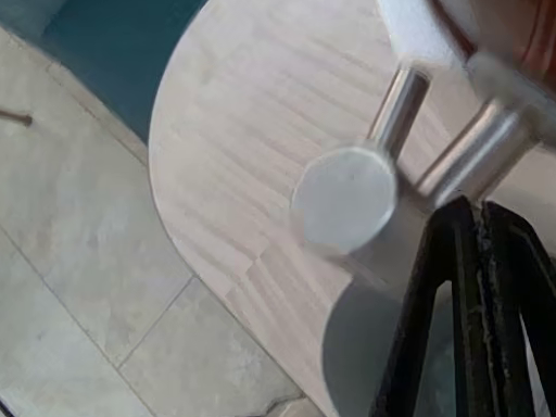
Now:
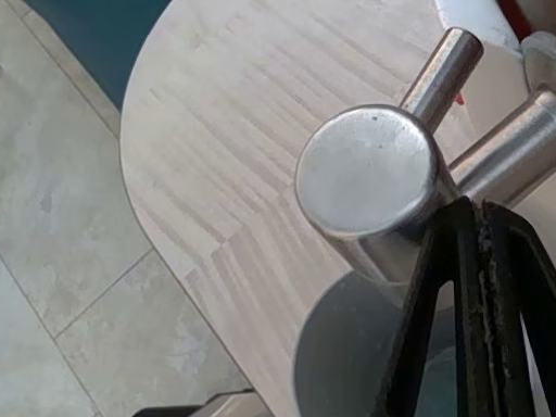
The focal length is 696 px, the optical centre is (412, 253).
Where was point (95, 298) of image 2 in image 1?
[150, 325]
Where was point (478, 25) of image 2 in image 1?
[428, 50]
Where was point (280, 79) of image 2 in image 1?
[288, 101]
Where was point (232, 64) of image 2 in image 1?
[242, 92]
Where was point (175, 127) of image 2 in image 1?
[198, 158]
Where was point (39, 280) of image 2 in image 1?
[97, 316]
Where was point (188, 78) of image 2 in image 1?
[204, 111]
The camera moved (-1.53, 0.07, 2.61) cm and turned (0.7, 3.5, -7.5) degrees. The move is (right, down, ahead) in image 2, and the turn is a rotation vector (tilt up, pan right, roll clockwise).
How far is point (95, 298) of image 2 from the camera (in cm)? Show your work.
Match in image 1: (150, 325)
Lens distortion: small
Without the rotation = (150, 325) rotated by (-0.7, -3.5, 7.5) degrees = (92, 297)
Parallax in x = 92 - 95 = -3 px, too small to triangulate
Depth by eye: about 135.8 cm
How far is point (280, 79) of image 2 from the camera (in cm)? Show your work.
Match in image 1: (288, 101)
Lens distortion: small
Without the rotation = (288, 101) rotated by (-0.7, -3.5, 7.5) degrees = (265, 90)
Parallax in x = 265 - 280 = -15 px
Pixels from centre = 265 - 412 = -147 px
Depth = (focal length * move right - pixels from centre * move ahead) / parallax = (696 * (-1.53) - (-147) * 2.61) / (-15) = (-1064.88 - (-383.67)) / (-15) = -681.21 / (-15) = 45.4 cm
